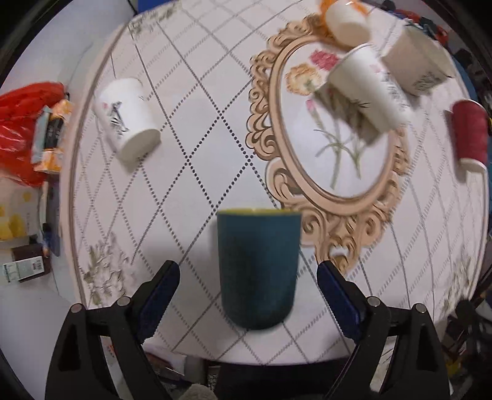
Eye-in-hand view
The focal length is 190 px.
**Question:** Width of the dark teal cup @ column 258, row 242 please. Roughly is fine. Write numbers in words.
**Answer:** six centimetres

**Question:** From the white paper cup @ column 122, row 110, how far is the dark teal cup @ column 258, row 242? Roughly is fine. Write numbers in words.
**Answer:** eighteen centimetres

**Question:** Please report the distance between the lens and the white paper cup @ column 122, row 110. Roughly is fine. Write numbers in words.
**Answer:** fourteen centimetres

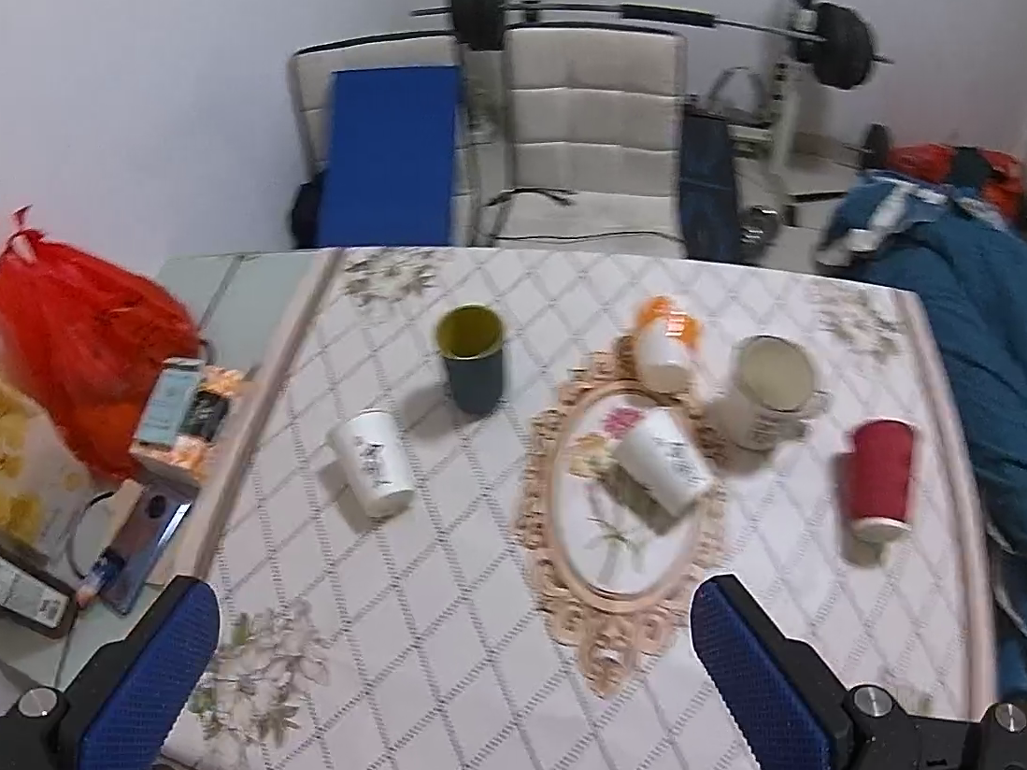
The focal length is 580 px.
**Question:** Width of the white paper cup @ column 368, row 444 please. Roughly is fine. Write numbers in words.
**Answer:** six centimetres

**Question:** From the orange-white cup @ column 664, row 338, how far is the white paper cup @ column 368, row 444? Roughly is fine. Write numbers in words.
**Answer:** thirty-one centimetres

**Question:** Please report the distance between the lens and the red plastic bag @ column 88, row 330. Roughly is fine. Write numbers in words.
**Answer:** fifty-six centimetres

